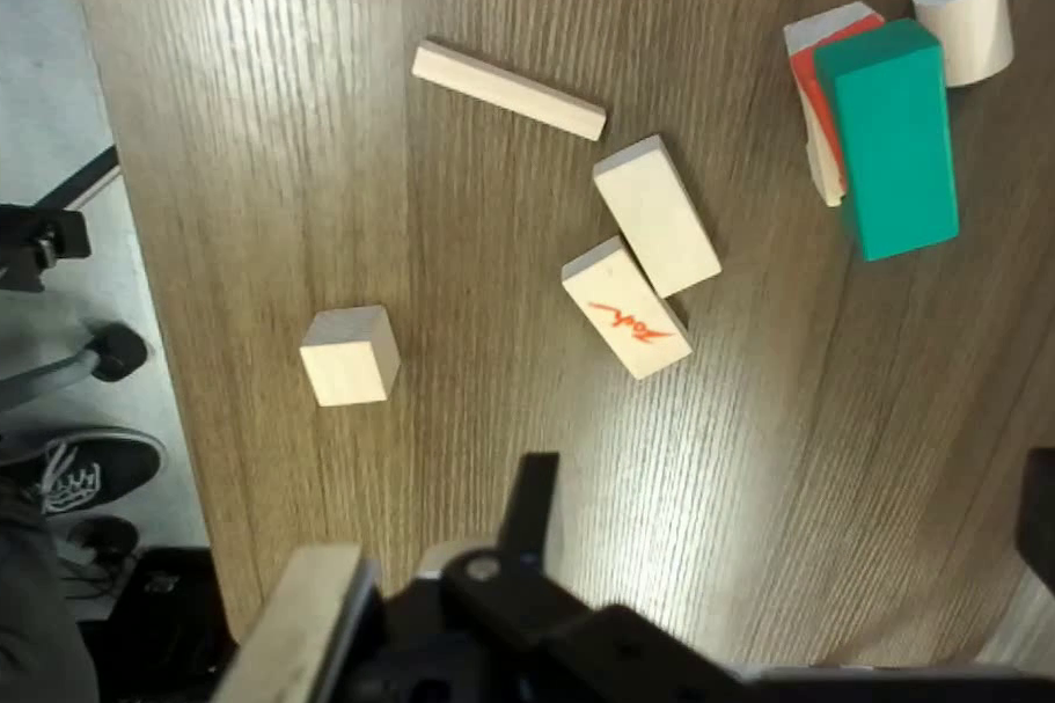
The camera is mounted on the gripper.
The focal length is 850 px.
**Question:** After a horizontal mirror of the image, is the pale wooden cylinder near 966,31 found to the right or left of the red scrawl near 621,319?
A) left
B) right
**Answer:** A)

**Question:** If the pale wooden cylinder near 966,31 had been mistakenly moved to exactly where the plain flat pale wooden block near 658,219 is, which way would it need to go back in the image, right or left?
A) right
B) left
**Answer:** A)

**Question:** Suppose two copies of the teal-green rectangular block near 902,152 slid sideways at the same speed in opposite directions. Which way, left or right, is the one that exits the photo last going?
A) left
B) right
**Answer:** A)

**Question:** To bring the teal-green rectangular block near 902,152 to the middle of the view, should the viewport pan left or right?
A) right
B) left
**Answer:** A)

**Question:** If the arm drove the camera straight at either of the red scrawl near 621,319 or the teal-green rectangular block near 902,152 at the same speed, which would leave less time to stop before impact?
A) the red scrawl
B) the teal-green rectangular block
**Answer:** B)

